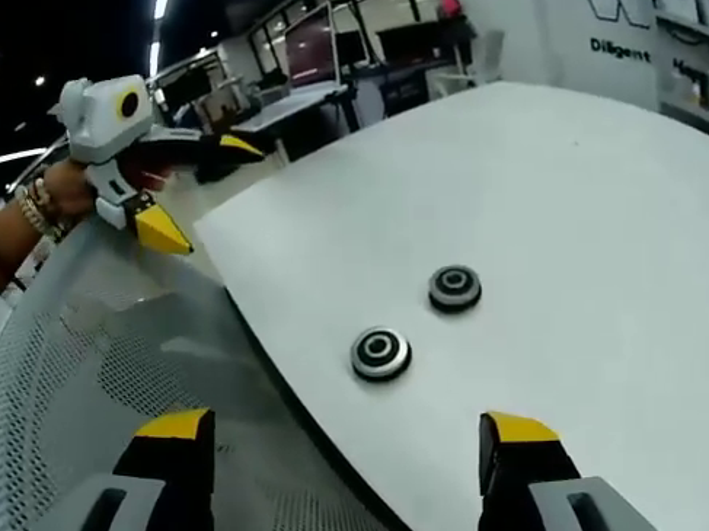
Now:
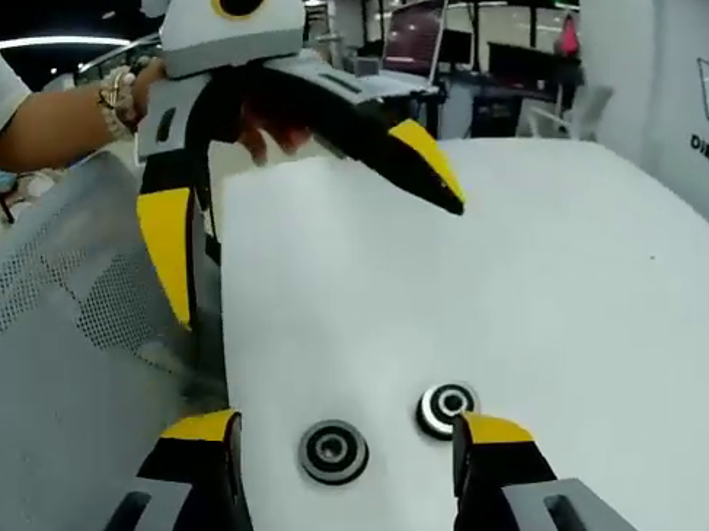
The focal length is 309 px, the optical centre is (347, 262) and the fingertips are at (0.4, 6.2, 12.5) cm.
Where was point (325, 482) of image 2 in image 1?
[381, 379]
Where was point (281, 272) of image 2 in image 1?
[276, 259]
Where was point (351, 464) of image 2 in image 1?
[398, 354]
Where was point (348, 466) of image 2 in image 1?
[396, 356]
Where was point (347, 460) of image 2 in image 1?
[393, 352]
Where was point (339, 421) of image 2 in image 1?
[376, 326]
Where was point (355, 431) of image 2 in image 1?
[391, 330]
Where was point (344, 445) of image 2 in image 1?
[387, 341]
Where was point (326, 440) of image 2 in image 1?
[371, 342]
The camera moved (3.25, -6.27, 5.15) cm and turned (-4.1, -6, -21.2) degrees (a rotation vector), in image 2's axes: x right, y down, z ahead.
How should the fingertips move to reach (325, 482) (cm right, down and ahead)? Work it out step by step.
Match in image 1: (381, 379)
Lens distortion: too large to triangulate
Depth: about 15.6 cm
Right of the camera: about -1.4 cm
Down from the camera: about 13.6 cm
From the fingertips = (right, down, depth) - fingertips = (-1.4, 13.6, 15.6) - (0.4, 6.2, 12.5) = (-1.8, 7.4, 3.1) cm
Would the fingertips close on that exact spot? no
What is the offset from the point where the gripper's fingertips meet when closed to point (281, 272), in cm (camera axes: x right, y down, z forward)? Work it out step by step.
Match in image 1: (276, 259)
Lens distortion: small
Without the rotation = (276, 259) rotated by (4.1, 6, 21.2) degrees = (318, 218)
Parallax in y = 218 - 272 = -54 px
Pixels from centre = 218 - 262 = -44 px
Depth = (focal length * move down - pixels from centre * move ahead) / parallax = (309 * (-6.27) - (-44) * 5.15) / (-54) = (-1937.43 - (-226.6)) / (-54) = -1710.83 / (-54) = 31.7 cm
Right of the camera = (x - centre x) * depth / focal length = (281 - 347) * 31.7 / 309 = -6.8 cm
Down from the camera = (y - centre y) * depth / focal length = (272 - 262) * 31.7 / 309 = 1.0 cm
From the fingertips = (right, down, depth) - fingertips = (-6.8, 1.0, 31.7) - (0.4, 6.2, 12.5) = (-7.2, -5.2, 19.2) cm
Would the fingertips close on that exact spot? no
